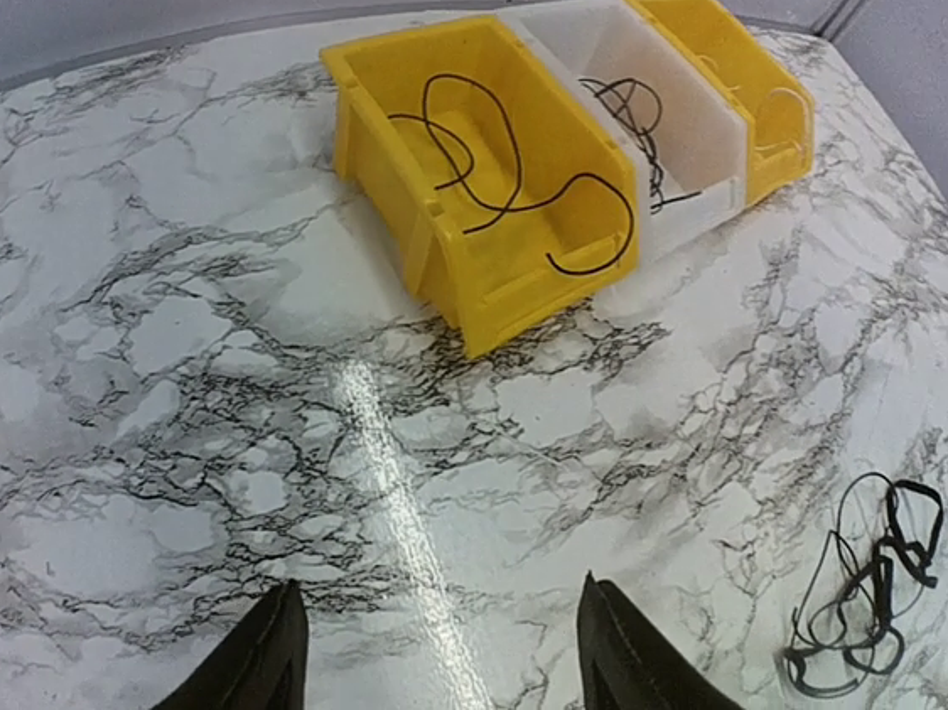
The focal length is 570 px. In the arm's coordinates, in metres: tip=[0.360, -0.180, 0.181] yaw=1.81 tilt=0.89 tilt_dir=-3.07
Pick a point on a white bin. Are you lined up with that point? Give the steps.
White bin: at (597, 39)
Where the gripper would land, going straight down: (375, 584)
Error right in the image ≈ 0.151 m
Error up in the image ≈ 0.362 m
Image right, in the arm's axes = (cos(yaw), sin(yaw)) = (cos(1.81), sin(1.81)) = (-0.237, 0.972)
Image up, in the arm's axes = (-sin(yaw), cos(yaw)) = (-0.972, -0.237)
Move = error right × image right + error up × image up = 0.151 × (-0.237, 0.972) + 0.362 × (-0.972, -0.237) = (-0.388, 0.061) m
Goal = tip + move = (0.360, -0.180) + (-0.388, 0.061) = (-0.028, -0.119) m
Length of the move = √((-0.388)² + 0.061²) = 0.393 m
Lined up (within 0.02 m)? 0.393 ≥ 0.02, so no
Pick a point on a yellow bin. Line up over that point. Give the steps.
Yellow bin: at (454, 267)
Where the gripper would land, going straight down: (375, 584)
Error right in the image ≈ 0.028 m
Error up in the image ≈ 0.135 m
Image right, in the arm's axes = (cos(yaw), sin(yaw)) = (cos(1.81), sin(1.81)) = (-0.237, 0.972)
Image up, in the arm's axes = (-sin(yaw), cos(yaw)) = (-0.972, -0.237)
Move = error right × image right + error up × image up = 0.028 × (-0.237, 0.972) + 0.135 × (-0.972, -0.237) = (-0.138, -0.005) m
Goal = tip + move = (0.360, -0.180) + (-0.138, -0.005) = (0.222, -0.185) m
Length of the move = √((-0.138)² + (-0.005)²) = 0.138 m
Lined up before moving (within 0.02 m)? 0.138 ≥ 0.02, so no
